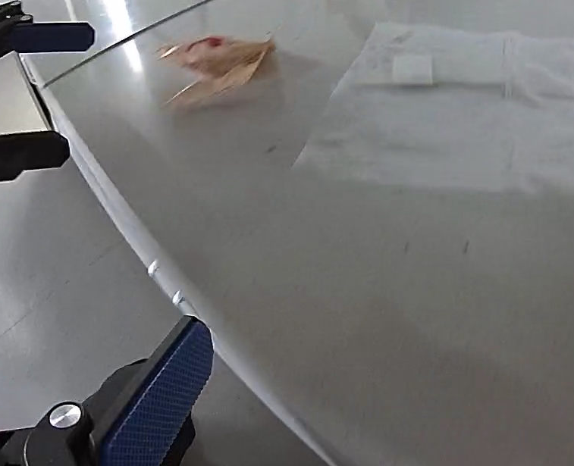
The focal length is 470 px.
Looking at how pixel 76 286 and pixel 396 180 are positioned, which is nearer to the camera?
pixel 396 180

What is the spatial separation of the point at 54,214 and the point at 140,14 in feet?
3.919

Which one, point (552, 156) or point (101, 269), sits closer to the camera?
point (552, 156)

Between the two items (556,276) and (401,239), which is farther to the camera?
(401,239)

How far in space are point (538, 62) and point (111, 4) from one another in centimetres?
53.4

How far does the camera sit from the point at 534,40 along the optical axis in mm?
323

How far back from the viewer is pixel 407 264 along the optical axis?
20.2cm

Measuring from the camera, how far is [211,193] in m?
0.256

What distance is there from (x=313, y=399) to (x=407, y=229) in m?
0.092

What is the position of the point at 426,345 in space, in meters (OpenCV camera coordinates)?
(0.053, 0.045, 0.175)

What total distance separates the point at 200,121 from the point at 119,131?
0.065m

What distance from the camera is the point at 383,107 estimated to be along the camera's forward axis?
0.930ft

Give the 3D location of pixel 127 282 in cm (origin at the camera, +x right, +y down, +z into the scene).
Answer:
(-44.5, 13.9, 123.8)

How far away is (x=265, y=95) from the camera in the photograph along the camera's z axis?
315mm

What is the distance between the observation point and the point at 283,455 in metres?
0.826

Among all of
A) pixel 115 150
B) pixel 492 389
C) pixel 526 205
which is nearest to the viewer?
pixel 492 389

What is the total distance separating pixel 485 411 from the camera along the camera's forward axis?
0.151 metres

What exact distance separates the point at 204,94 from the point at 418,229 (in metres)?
0.193

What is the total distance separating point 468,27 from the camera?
1.149 ft

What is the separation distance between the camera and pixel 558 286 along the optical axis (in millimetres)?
177

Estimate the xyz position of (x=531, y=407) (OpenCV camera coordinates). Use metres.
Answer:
(0.086, 0.067, 0.147)

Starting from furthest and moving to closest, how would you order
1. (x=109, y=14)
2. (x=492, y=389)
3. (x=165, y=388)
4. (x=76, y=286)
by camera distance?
(x=76, y=286), (x=109, y=14), (x=492, y=389), (x=165, y=388)

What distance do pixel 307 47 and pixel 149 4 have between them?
0.276 meters
